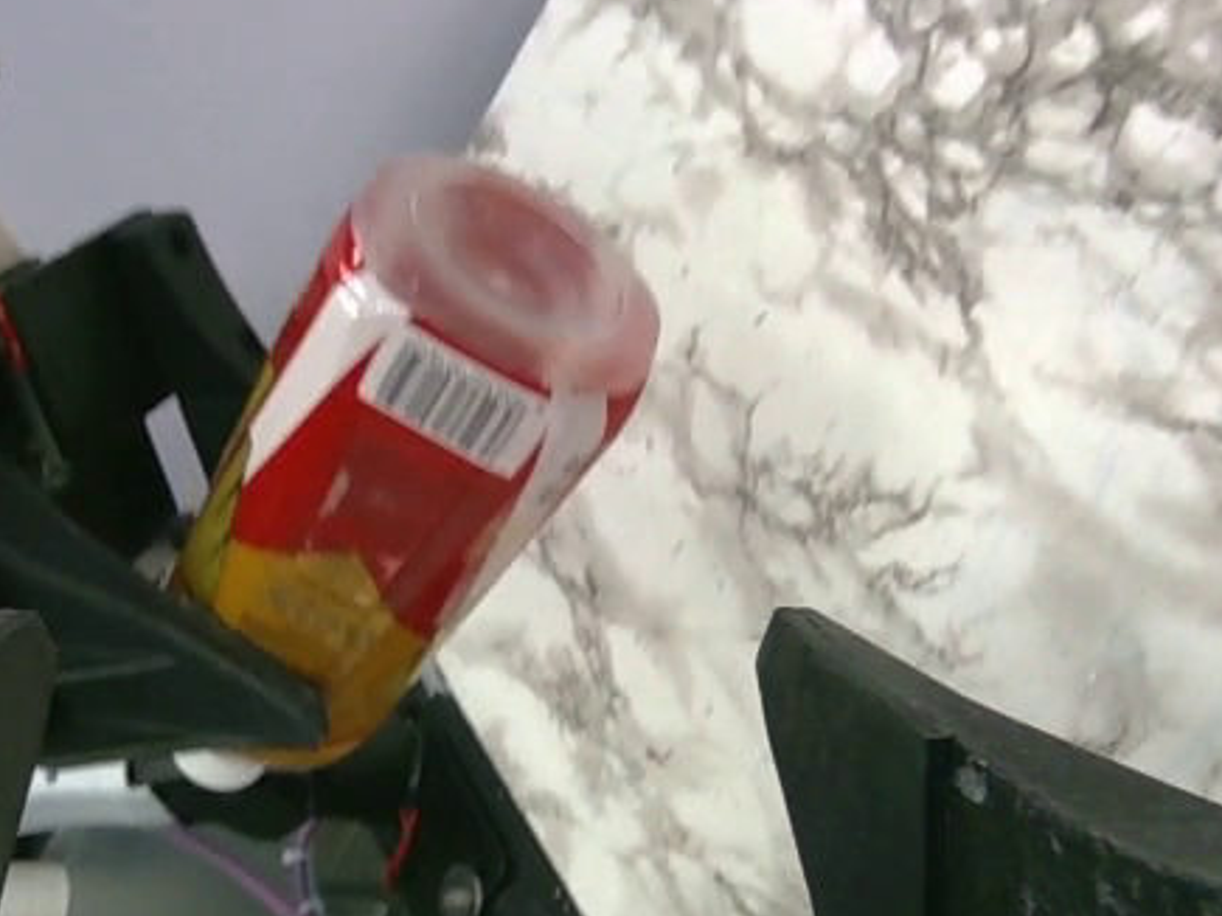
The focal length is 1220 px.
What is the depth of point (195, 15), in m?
0.666
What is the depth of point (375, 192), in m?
0.229
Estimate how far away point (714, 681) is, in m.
0.492
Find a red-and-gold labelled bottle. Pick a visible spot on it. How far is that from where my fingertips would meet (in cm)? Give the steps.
Where the fingertips would meet: pixel (396, 631), depth: about 14.9 cm
Red-and-gold labelled bottle: pixel (456, 375), depth: about 21.4 cm
Ahead = object depth - fingertip depth = 21.4 - 14.9 = 6.5 cm
Right of the fingertips: about 0.7 cm
Down from the fingertips: about -3.7 cm
Distance = sqrt(ahead^2 + right^2 + down^2) = sqrt(6.5^2 + 0.7^2 + (-3.7)^2) = 7.5 cm
